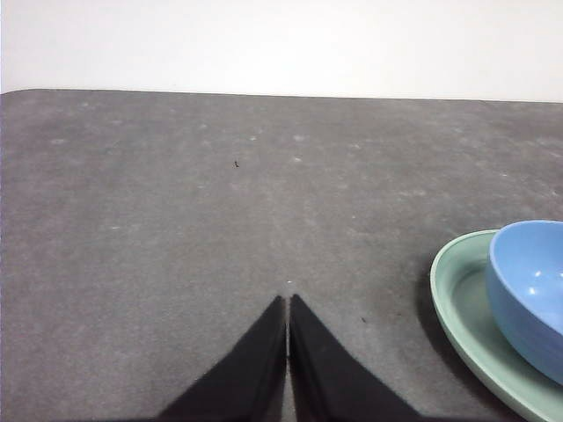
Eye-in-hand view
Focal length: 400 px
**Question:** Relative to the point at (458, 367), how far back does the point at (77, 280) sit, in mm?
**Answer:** Approx. 38 millimeters.

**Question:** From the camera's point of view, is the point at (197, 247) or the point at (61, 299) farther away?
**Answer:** The point at (197, 247).

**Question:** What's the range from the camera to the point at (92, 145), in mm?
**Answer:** Approx. 483 millimeters.

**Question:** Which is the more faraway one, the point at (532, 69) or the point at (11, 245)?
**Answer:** The point at (532, 69).

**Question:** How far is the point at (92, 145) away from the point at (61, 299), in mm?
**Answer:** Approx. 263 millimeters.

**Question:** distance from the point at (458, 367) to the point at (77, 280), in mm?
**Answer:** Approx. 266 millimeters.

